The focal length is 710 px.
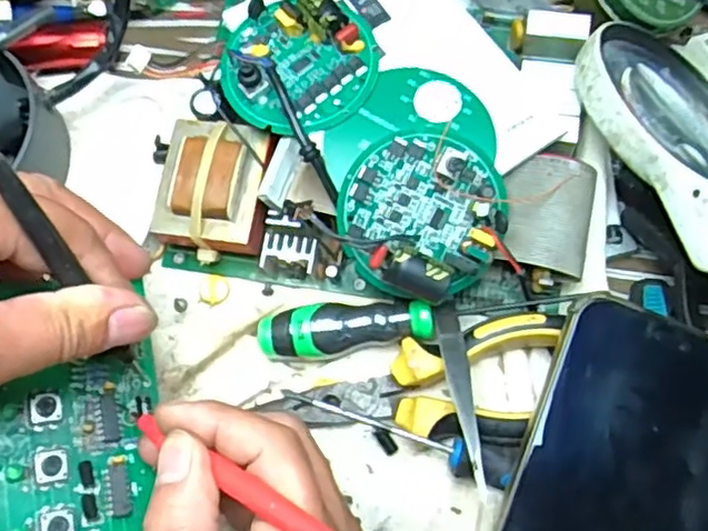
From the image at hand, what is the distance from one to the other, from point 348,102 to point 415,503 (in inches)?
6.91

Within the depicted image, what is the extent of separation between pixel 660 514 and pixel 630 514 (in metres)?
0.011

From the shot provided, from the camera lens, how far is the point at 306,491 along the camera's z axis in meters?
0.233

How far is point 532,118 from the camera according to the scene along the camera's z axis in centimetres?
31.1

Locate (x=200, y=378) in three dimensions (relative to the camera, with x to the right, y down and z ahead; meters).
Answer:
(-0.071, 0.052, 0.328)

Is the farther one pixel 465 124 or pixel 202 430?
pixel 465 124

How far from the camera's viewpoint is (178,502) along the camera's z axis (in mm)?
230

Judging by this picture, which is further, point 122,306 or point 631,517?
point 631,517

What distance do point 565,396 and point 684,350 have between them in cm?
5.1

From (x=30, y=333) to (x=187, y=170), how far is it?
124mm

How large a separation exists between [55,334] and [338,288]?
0.144 m

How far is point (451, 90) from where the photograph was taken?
0.315 m

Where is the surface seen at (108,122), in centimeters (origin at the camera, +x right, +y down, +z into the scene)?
(-13.1, -7.6, 37.9)

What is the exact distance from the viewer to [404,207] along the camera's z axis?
302mm

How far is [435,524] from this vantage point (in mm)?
289

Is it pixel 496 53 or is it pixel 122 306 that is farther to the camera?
pixel 496 53

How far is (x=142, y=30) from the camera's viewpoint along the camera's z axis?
1.332ft

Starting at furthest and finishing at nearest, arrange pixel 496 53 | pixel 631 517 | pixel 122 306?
pixel 496 53
pixel 631 517
pixel 122 306

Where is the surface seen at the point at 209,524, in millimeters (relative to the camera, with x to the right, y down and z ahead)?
(-47, 85, 232)

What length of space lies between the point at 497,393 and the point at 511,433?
1.19 inches

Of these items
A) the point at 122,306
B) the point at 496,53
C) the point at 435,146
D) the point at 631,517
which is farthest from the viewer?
the point at 496,53

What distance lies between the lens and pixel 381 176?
299 millimetres

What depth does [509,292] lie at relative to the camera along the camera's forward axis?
325 mm
